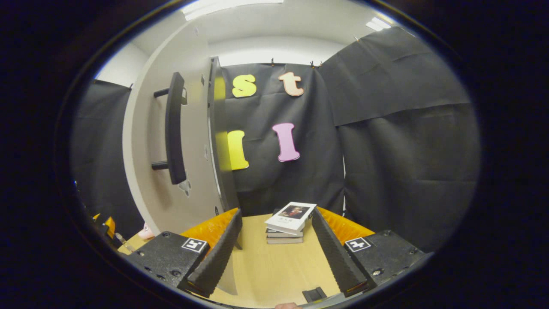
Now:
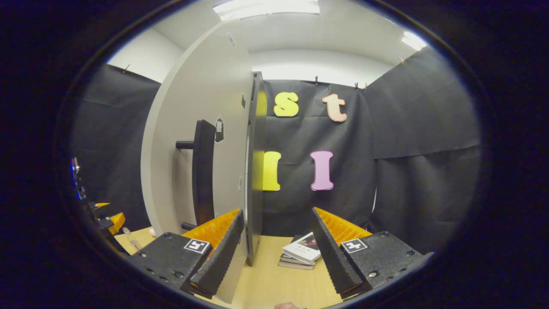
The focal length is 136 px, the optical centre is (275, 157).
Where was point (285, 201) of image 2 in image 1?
[255, 177]
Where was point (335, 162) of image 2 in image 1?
[297, 132]
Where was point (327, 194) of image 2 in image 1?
[296, 165]
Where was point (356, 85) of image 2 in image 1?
[311, 63]
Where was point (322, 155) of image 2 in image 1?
[284, 127]
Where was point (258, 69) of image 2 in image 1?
[216, 55]
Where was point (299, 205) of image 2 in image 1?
[270, 179]
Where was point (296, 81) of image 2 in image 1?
[253, 64]
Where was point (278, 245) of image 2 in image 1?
[260, 221]
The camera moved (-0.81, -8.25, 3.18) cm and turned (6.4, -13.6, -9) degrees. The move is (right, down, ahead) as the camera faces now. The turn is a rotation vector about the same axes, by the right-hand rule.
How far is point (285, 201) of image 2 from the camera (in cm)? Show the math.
In image 1: (255, 177)
Lens distortion: too large to triangulate
Depth by eye ~ 84.0 cm
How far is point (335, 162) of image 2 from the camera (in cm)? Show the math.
In image 1: (297, 132)
Lens distortion: small
Corrected for the turn = (297, 132) rotated by (-6.4, 13.6, 9) degrees = (334, 153)
Parallax in y = 153 - 162 = -9 px, too small to triangulate
Depth by eye ~ 84.6 cm
